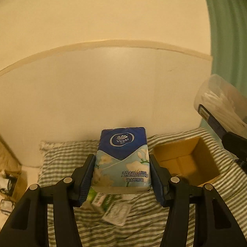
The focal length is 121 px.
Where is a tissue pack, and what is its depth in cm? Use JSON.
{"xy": [123, 159], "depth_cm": 9.5}
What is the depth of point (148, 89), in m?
0.462
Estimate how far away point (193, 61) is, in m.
0.411
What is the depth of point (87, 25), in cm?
30.2
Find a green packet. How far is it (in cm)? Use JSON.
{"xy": [104, 201], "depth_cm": 29.5}
